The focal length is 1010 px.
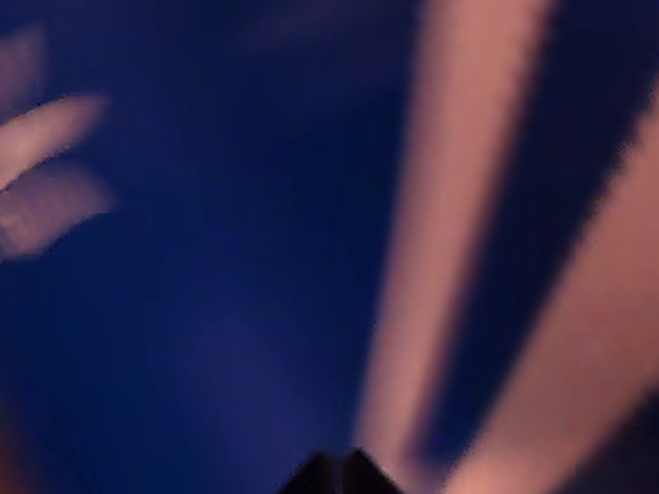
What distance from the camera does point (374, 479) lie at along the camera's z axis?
12.0 cm

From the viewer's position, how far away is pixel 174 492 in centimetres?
26.3

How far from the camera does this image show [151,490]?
26.7cm

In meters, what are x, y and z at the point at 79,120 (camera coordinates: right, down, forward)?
(-0.062, -0.032, 0.253)

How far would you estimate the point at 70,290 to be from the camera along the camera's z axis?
266 millimetres

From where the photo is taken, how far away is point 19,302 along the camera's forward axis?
0.276 metres

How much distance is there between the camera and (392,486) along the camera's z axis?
0.388 feet

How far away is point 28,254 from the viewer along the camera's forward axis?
271 millimetres

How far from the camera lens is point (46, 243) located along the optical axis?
10.52 inches

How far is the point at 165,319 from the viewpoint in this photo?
9.95 inches
